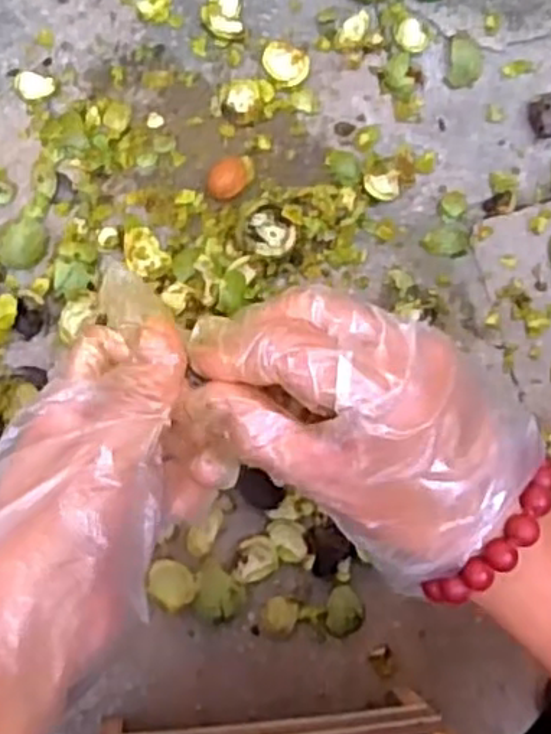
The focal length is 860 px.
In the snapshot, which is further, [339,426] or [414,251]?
[414,251]

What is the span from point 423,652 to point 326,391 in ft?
1.804

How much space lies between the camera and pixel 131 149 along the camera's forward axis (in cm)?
79.8

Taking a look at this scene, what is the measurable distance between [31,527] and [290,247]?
0.532 m

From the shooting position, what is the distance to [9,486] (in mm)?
313

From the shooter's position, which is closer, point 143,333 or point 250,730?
point 143,333

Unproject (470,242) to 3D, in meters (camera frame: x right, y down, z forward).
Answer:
(0.189, -0.121, 0.822)

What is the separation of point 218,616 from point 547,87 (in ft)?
1.973

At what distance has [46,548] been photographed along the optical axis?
0.942ft

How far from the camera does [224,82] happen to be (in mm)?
815

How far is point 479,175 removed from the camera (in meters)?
0.835

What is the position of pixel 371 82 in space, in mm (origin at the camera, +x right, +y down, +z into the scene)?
(96, -284, 839)

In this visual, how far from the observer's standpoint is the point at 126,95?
80.9 centimetres

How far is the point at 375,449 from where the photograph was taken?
29.7cm

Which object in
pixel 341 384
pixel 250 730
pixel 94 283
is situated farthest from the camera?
pixel 94 283

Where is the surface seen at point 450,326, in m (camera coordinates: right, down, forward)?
(0.166, -0.039, 0.809)

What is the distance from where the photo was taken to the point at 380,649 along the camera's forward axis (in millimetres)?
772

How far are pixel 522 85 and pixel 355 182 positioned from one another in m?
0.205

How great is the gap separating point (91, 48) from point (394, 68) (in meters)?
0.294

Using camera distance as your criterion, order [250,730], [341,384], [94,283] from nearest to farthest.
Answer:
[341,384], [250,730], [94,283]

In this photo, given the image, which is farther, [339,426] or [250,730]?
[250,730]

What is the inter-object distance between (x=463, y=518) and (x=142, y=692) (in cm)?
52.6

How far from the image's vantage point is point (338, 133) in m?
0.826
